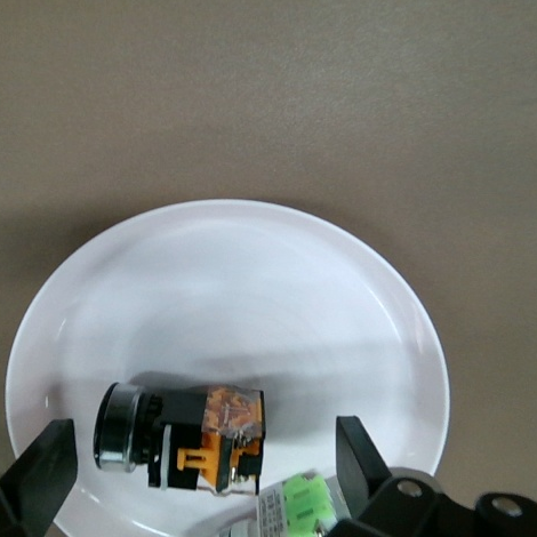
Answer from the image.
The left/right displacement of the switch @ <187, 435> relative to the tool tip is 0.7cm left.
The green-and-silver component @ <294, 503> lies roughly 6.7cm from the fingertips.
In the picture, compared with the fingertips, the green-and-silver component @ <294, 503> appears lower.
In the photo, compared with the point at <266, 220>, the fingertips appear lower.
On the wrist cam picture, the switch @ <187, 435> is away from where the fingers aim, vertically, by 0.6cm down.
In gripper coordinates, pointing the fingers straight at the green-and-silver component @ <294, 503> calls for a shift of 3.8cm right and 5.0cm down.
